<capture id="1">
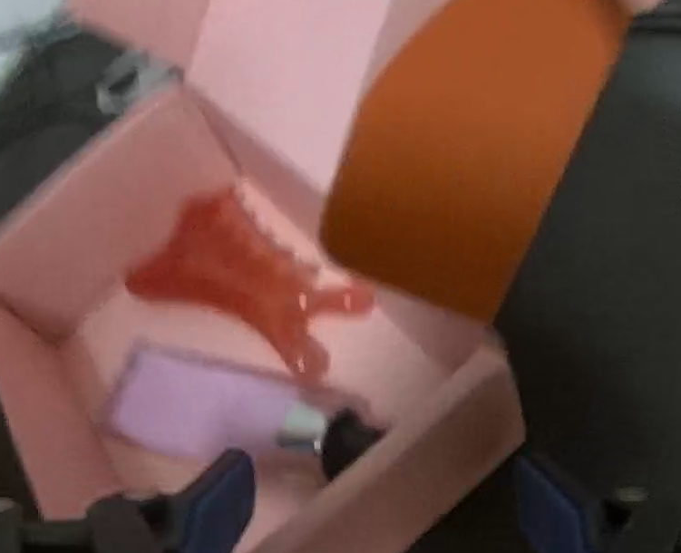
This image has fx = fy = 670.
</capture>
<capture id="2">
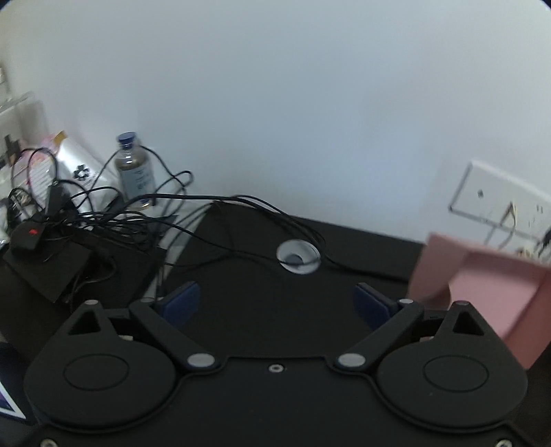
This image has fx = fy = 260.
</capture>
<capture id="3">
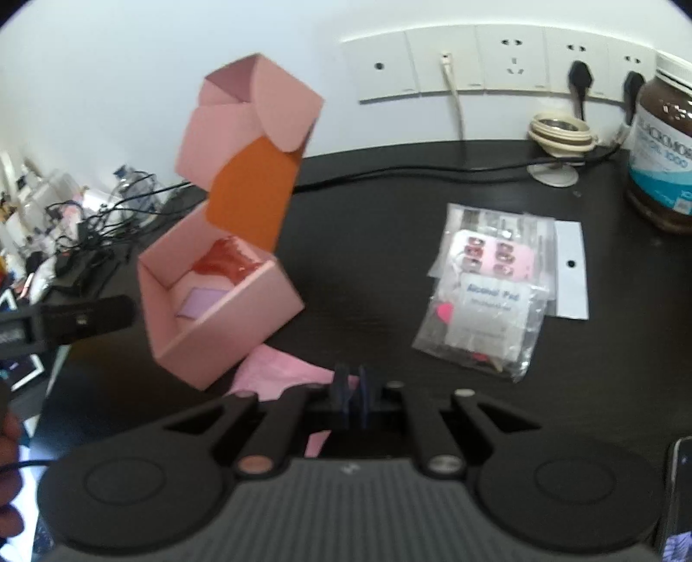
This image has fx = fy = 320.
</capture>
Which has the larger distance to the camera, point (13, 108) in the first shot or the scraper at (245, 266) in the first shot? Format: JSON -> {"value": "point (13, 108) in the first shot"}
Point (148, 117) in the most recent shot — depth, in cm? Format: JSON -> {"value_cm": 46.8}
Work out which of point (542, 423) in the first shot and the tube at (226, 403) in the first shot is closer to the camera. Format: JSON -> {"value": "point (542, 423) in the first shot"}
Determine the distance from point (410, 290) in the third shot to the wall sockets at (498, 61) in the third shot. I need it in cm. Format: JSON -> {"value_cm": 30.8}
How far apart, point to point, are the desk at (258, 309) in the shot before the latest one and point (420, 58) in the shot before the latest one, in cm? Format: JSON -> {"value_cm": 37.7}
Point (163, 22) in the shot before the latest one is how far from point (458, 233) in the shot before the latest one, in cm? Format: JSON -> {"value_cm": 60.2}
